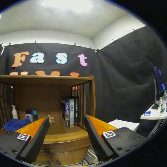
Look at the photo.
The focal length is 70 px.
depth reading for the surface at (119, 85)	47.0 inches
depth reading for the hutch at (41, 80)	13.5 inches
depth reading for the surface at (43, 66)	38.2 inches
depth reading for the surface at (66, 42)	60.6 inches
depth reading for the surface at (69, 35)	66.2 inches
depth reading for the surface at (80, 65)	50.5 inches
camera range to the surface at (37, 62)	36.5 inches
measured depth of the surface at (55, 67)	41.6 inches
